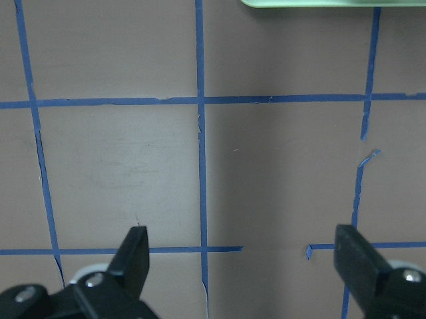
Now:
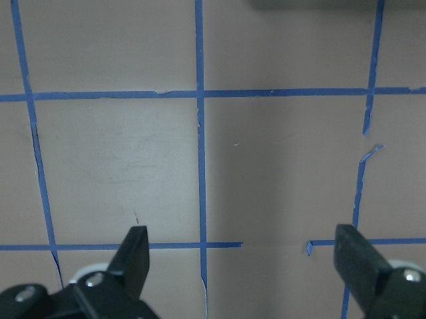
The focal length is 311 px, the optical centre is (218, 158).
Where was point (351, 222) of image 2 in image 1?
[350, 224]
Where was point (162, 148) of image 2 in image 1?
[163, 153]
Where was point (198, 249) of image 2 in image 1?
[199, 253]
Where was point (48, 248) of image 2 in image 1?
[51, 252]
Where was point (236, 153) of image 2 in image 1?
[236, 158]
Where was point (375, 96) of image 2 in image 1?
[372, 101]
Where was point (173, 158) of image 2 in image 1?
[174, 163]
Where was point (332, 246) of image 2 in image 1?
[331, 250]
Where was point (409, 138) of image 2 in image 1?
[406, 143]
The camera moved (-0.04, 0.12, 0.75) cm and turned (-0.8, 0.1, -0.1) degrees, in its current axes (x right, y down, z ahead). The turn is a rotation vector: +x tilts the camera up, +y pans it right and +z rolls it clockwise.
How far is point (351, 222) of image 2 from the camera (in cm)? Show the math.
In image 1: (350, 224)
Lens distortion: small
Without the rotation = (350, 224) rotated by (0.8, -0.1, 0.1) degrees = (349, 220)
Disparity in x = 349 - 351 = -2 px, too small to triangulate
Depth by eye ≈ 48.7 cm
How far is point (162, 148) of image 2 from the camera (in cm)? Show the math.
In image 1: (163, 153)
Lens distortion: small
Without the rotation = (163, 153) rotated by (0.8, -0.1, 0.1) degrees = (162, 149)
Disparity in y = 149 - 148 = 1 px, too small to triangulate
Depth by eye ≈ 45.2 cm
